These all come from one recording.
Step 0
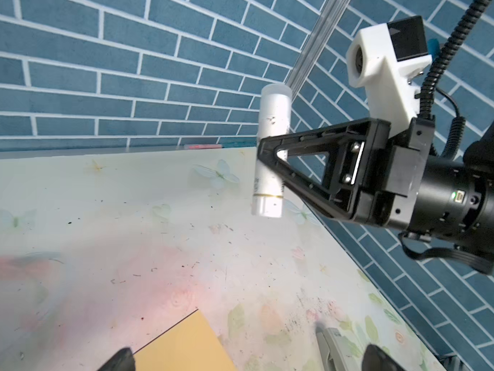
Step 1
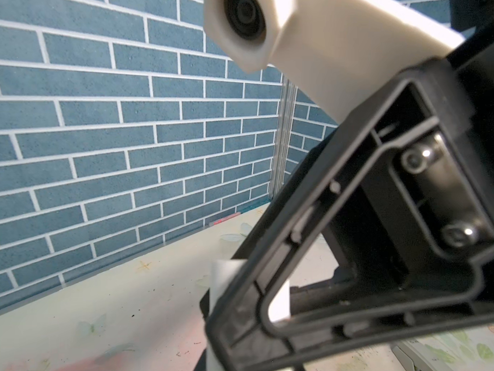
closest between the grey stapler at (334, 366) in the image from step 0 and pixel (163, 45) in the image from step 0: the grey stapler at (334, 366) in the image from step 0
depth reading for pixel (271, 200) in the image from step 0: 8 inches
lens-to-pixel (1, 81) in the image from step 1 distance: 14 inches
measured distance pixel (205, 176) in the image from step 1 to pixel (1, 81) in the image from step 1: 15 inches
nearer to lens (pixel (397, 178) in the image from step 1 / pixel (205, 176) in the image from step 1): pixel (397, 178) in the image from step 1
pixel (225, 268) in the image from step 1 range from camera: 3 inches
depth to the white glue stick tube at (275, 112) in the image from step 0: 8 inches
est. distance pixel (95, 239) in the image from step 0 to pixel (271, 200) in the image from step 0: 12 inches
